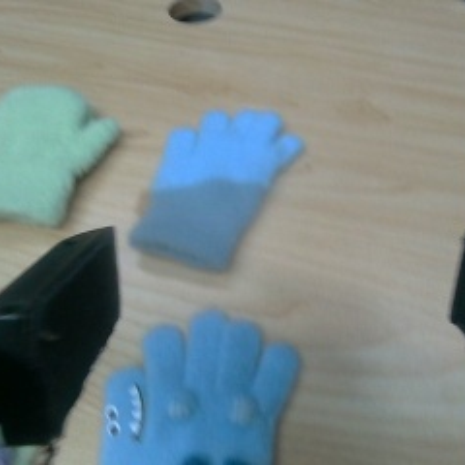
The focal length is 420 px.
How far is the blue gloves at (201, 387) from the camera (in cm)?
19.9
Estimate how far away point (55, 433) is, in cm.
6.8
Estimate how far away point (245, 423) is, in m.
0.18
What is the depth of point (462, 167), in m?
0.28
